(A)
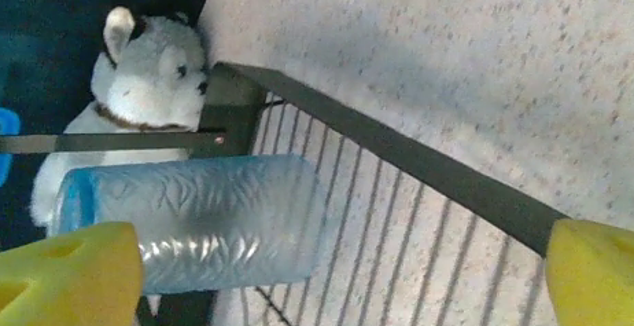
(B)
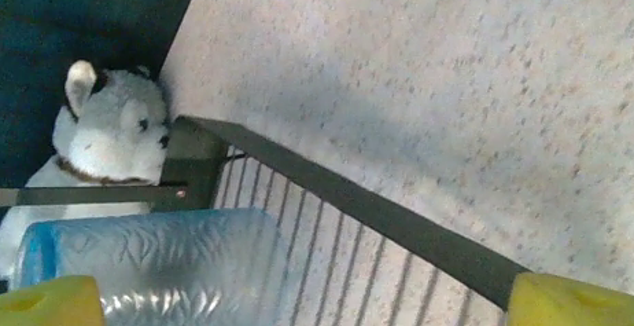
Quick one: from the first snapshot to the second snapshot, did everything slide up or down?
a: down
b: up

a

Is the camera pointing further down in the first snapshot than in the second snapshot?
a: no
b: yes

b

